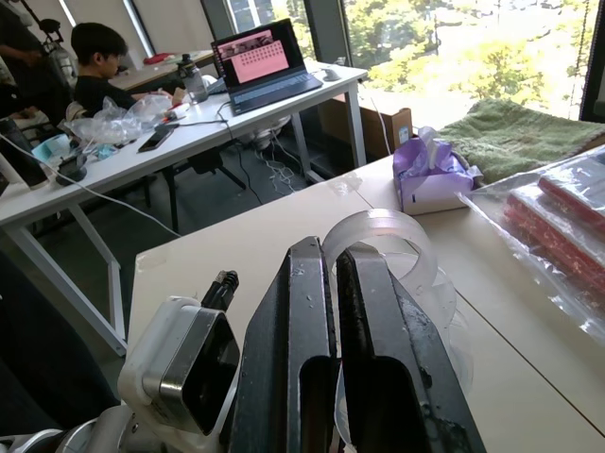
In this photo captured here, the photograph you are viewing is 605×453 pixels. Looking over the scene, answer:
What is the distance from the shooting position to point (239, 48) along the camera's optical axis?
1366mm

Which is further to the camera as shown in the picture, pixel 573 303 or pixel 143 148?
pixel 143 148

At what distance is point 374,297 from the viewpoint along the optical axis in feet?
0.228

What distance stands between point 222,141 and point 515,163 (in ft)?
2.980

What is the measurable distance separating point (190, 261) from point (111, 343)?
1078 mm

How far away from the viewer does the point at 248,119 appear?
1.201 meters

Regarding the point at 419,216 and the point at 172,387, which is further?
the point at 419,216

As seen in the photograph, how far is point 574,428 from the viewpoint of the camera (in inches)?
10.44

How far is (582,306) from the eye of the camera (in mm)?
316

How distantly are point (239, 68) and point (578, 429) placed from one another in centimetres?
141.1

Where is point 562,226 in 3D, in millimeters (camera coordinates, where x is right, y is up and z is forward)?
(268, -1, 361)

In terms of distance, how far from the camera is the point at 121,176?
1113mm

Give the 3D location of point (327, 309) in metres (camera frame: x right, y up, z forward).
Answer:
(0.006, -0.015, 0.066)

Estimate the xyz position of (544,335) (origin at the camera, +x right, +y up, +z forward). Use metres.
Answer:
(0.223, -0.098, 0.324)

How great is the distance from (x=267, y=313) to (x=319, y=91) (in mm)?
1275

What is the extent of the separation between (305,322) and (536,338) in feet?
1.142

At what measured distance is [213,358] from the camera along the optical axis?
14.1 centimetres

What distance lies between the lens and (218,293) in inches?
6.95

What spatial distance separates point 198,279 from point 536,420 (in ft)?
1.363

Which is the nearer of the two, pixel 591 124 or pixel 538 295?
pixel 538 295

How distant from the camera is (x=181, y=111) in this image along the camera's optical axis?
4.810 ft

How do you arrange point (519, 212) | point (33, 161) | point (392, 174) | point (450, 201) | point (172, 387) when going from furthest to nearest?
1. point (33, 161)
2. point (392, 174)
3. point (450, 201)
4. point (519, 212)
5. point (172, 387)

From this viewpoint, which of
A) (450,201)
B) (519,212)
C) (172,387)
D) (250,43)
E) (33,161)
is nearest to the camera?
(172,387)
